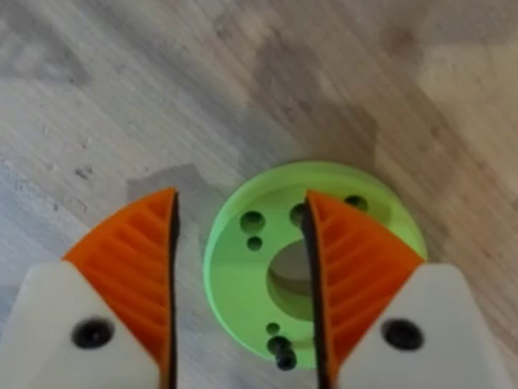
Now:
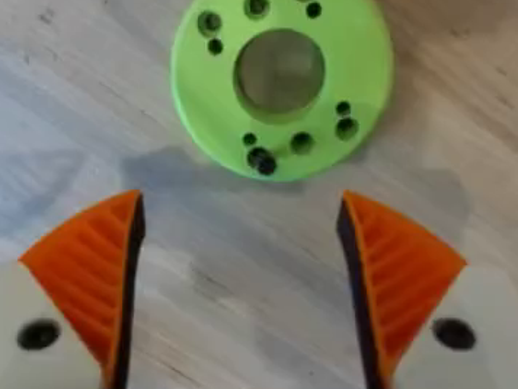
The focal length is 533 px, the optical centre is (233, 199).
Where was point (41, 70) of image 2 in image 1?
[68, 219]
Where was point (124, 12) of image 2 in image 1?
[164, 181]
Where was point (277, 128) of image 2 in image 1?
[301, 323]
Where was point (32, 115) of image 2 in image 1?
[51, 257]
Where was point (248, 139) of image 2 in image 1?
[271, 327]
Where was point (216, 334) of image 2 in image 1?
out of view
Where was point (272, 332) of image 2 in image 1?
out of view
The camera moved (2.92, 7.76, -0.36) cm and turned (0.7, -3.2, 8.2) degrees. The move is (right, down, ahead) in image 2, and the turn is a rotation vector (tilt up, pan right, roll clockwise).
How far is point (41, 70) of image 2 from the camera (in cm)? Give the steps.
In image 1: (68, 219)
Lens distortion: small
Without the rotation = (68, 219) rotated by (-0.7, 3.2, -8.2) degrees = (105, 246)
Disparity in y = 246 − 70 = 176 px
Pixels from centre = 246 − 199 = 47 px
Depth = (focal length × move down − pixels from centre × move ahead) / disparity = (533 × 7.76 − 47 × (-0.36)) / 176 = (4136.08 − (-16.92)) / 176 = 4153 / 176 = 23.6 cm
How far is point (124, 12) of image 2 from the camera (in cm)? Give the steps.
In image 1: (164, 181)
Lens distortion: small
Without the rotation = (164, 181) rotated by (-0.7, 3.2, -8.2) degrees = (193, 195)
Disparity in y = 195 − 12 = 183 px
Pixels from centre = 195 − 199 = -4 px
Depth = (focal length × move down − pixels from centre × move ahead) / disparity = (533 × 7.76 − (-4) × (-0.36)) / 183 = (4136.08 − 1.44) / 183 = 4134.64 / 183 = 22.6 cm
